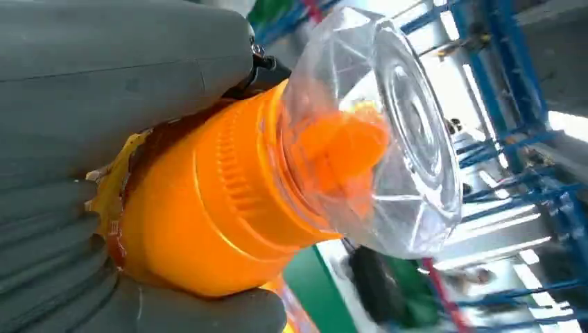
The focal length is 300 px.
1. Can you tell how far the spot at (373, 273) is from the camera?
It's roughly 0.987 meters from the lens.
